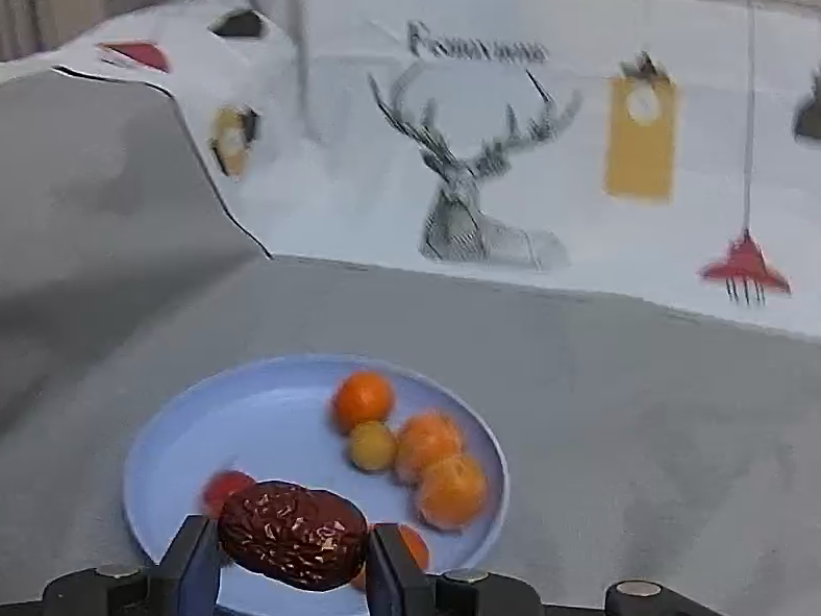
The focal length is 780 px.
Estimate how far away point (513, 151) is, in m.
0.645
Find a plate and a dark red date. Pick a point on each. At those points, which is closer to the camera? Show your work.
Plate: pixel (177, 452), depth ≈ 43.1 cm
Dark red date: pixel (292, 533), depth ≈ 13.9 cm
Comparison: 13.9 < 43.1
Answer: dark red date
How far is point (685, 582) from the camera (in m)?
0.338
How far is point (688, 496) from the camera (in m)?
0.389
